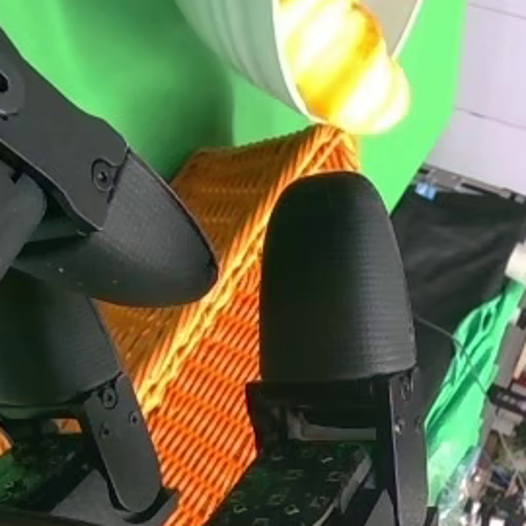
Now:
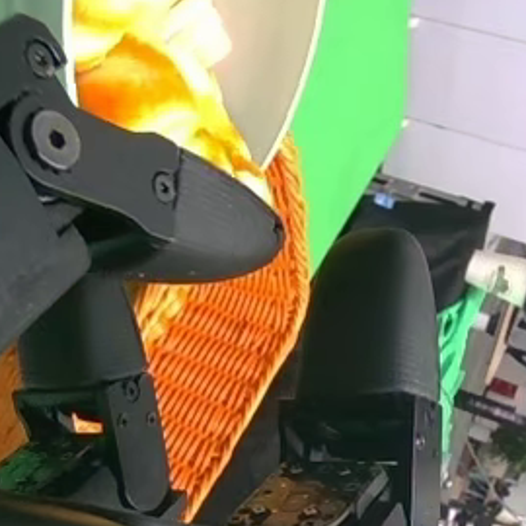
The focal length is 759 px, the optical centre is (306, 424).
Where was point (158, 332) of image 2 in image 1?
[206, 322]
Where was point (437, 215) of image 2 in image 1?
[477, 206]
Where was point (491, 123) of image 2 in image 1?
out of view
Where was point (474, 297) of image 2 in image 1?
[513, 291]
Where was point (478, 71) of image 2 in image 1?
[520, 59]
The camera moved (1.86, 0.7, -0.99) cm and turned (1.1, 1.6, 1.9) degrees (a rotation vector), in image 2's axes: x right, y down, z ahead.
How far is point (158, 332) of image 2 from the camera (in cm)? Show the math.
Same point in image 1: (206, 322)
Lens distortion: small
Corrected for the turn = (206, 322) rotated by (-1.1, -1.6, -1.9) degrees = (182, 340)
Shift in x = 182 - 158 = 24 px
Pixels from centre = 182 - 306 = -124 px
Depth = (focal length · move right - pixels from centre · move ahead) / shift = (759 · 1.86 - (-124) · (-0.99)) / 24 = (1411.74 - 122.76) / 24 = 1288.98 / 24 = 53.7 cm
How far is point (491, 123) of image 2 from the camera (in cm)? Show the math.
Same point in image 1: out of view, so can't triangulate
Estimated depth ≈ 221.4 cm
